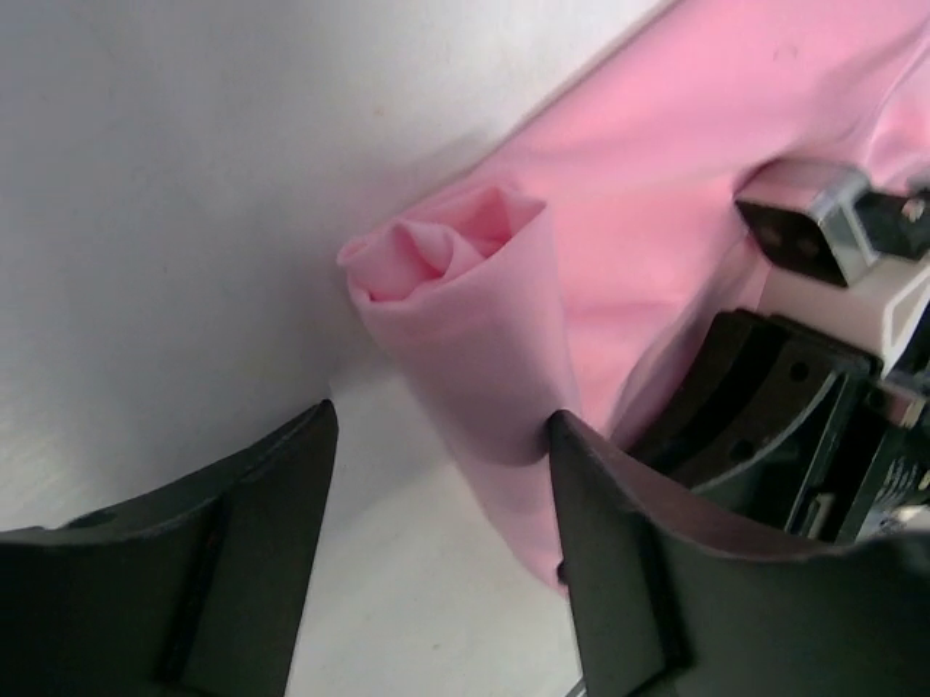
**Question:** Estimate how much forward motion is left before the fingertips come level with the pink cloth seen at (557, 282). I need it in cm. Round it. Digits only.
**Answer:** 2

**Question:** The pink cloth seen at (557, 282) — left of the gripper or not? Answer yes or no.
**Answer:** no

